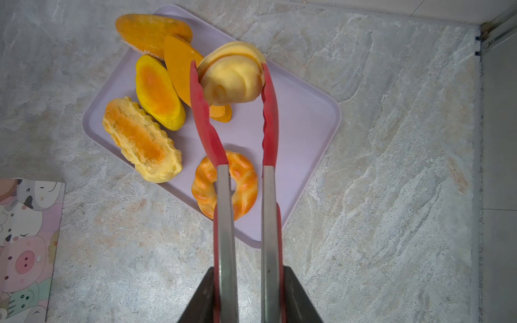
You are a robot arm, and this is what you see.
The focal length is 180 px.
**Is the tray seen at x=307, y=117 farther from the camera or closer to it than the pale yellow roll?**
farther

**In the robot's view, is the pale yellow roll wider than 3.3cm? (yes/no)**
yes

